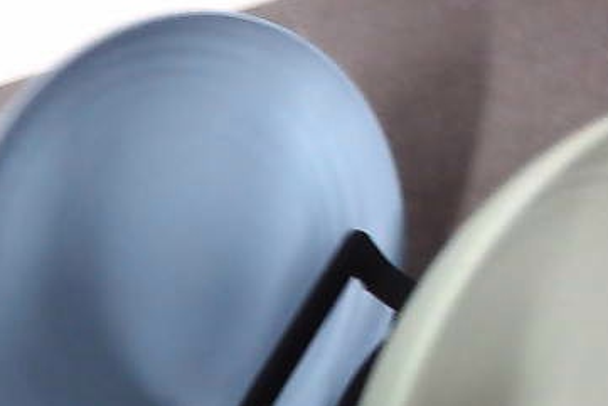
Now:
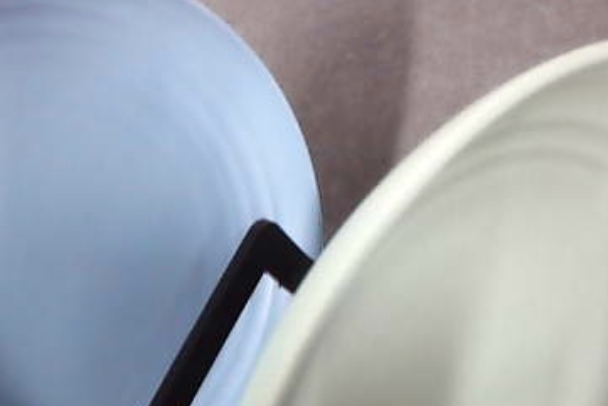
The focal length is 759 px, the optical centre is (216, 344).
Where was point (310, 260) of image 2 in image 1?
[395, 268]
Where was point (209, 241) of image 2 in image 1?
[303, 247]
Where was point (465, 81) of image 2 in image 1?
[535, 116]
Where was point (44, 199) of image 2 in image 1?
[169, 205]
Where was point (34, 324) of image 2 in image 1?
[152, 311]
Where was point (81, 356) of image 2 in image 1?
[188, 342]
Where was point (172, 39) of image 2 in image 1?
[287, 73]
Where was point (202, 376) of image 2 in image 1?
[296, 363]
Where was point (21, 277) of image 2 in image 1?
[145, 270]
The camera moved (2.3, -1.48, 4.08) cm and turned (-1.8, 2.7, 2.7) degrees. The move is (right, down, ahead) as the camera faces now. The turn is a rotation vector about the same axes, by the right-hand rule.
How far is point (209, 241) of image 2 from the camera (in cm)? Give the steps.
In image 1: (303, 247)
Lens distortion: small
Without the rotation = (303, 247) rotated by (1.8, -2.7, -2.7) degrees = (262, 220)
Parallax in x = 262 − 209 = 53 px
Pixels from centre = 262 − 216 = 46 px
Depth = (focal length × move right − pixels from centre × move ahead) / parallax = (759 × 2.3 − 46 × 4.08) / 53 = (1745.7 − 187.68) / 53 = 1558.02 / 53 = 29.4 cm
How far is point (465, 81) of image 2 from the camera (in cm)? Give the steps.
In image 1: (535, 116)
Lens distortion: small
Without the rotation = (535, 116) rotated by (1.8, -2.7, -2.7) degrees = (485, 80)
Parallax in x = 485 − 465 = 20 px
Pixels from centre = 485 − 216 = 269 px
Depth = (focal length × move right − pixels from centre × move ahead) / parallax = (759 × 2.3 − 269 × 4.08) / 20 = (1745.7 − 1097.52) / 20 = 648.18 / 20 = 32.4 cm
